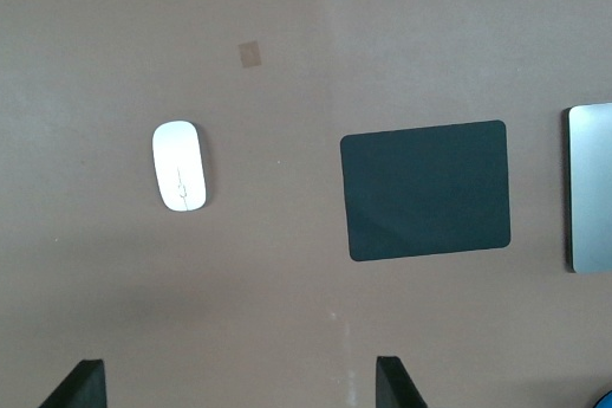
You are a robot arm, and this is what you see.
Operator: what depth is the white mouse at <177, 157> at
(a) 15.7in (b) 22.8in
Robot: b
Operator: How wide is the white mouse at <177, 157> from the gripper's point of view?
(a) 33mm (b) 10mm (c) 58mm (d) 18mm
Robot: c
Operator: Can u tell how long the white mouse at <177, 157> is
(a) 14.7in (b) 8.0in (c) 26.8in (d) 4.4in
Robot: d
